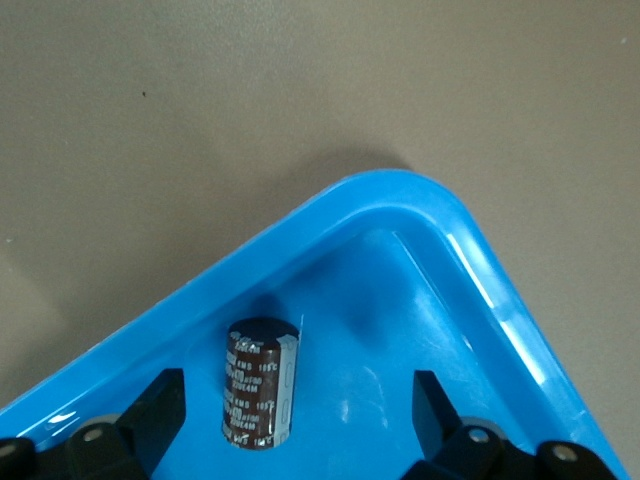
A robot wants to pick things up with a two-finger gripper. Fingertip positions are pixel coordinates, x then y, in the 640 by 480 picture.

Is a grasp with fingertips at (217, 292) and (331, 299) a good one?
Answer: No

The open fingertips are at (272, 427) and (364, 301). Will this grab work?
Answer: No

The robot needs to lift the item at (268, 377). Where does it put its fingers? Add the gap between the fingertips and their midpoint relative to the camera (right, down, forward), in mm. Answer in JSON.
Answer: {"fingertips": [[206, 365], [322, 375]], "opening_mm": 51, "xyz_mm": [-26, 56, 171]}

